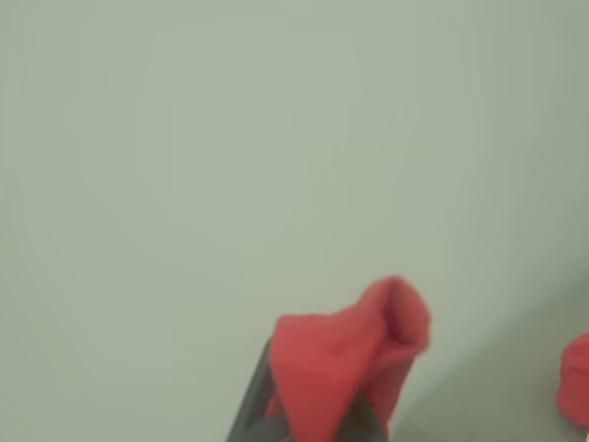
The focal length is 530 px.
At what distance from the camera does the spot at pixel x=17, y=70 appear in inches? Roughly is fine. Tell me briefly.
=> Estimated at 23 inches.
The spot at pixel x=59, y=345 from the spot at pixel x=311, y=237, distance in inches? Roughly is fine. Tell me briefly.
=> Just about 15 inches.
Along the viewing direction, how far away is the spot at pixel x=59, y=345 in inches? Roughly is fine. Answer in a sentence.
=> I'd say 23 inches.
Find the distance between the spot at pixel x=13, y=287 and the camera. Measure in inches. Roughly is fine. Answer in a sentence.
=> The camera is 22 inches from the spot at pixel x=13, y=287.
